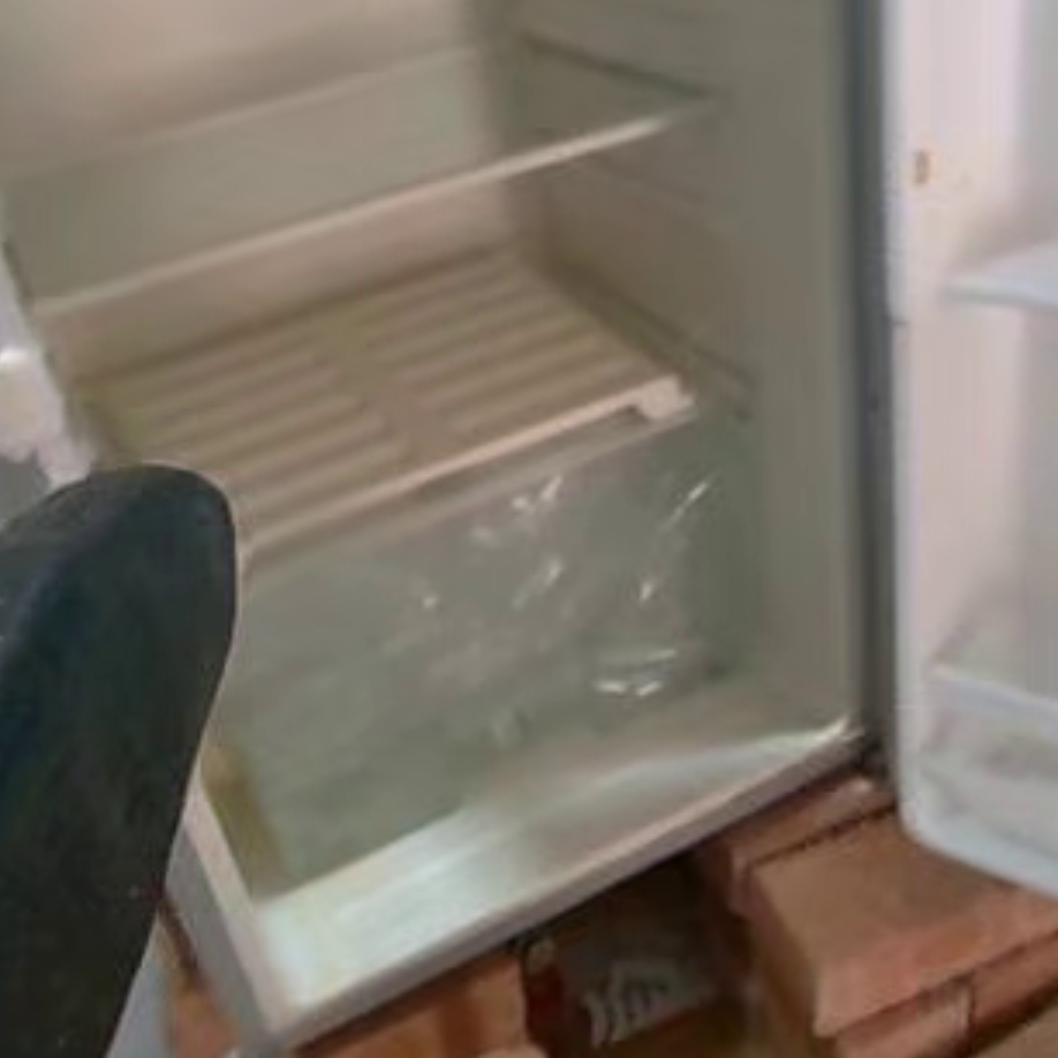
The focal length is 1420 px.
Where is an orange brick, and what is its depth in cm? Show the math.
Location: (873, 921)
Edge pixels: (871, 825), (942, 983)
Size in the image = √((942 − 871)² + (983 − 825)²) = 173 px
Actual size ≈ 10.0 cm
Distance = focal length × actual size / size in the image = 1420 × 10.0 / 173 = 82.1 cm
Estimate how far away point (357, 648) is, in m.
0.800
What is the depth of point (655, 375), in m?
0.827
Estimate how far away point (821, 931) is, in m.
0.843
